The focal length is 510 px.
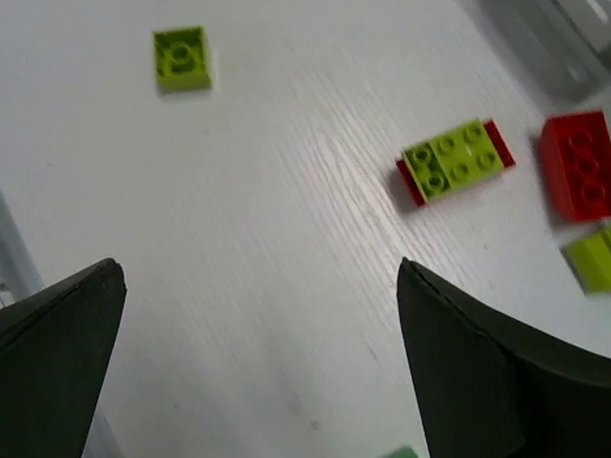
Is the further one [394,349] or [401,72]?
[401,72]

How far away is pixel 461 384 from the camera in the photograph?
3.96 inches

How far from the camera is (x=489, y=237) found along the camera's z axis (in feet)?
1.028

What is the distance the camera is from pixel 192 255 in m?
0.311

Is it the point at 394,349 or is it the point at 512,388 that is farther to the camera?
the point at 394,349

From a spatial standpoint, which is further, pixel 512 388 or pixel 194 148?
pixel 194 148

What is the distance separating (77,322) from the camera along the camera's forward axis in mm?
114

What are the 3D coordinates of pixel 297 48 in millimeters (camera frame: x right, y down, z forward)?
(-5, -118, 330)

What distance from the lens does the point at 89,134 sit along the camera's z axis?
32.2 centimetres

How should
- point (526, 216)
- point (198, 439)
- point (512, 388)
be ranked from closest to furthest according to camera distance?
point (512, 388)
point (198, 439)
point (526, 216)

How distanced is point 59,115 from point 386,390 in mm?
269

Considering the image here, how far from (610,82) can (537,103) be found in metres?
0.048

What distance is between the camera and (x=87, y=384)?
0.122 meters

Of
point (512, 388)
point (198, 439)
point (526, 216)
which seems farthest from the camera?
point (526, 216)

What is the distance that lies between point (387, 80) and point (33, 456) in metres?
0.290

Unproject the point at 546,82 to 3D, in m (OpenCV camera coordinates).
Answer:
(0.153, -0.093, 0.328)

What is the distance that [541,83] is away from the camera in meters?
0.328

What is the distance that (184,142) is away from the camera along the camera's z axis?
321 millimetres

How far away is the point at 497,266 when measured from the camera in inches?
12.24

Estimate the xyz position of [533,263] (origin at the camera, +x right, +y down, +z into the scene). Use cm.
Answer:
(13.6, 2.1, 31.1)

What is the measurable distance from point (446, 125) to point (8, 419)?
29.3 centimetres

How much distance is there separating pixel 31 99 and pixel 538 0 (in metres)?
0.336

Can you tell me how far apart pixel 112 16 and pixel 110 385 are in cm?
24.0
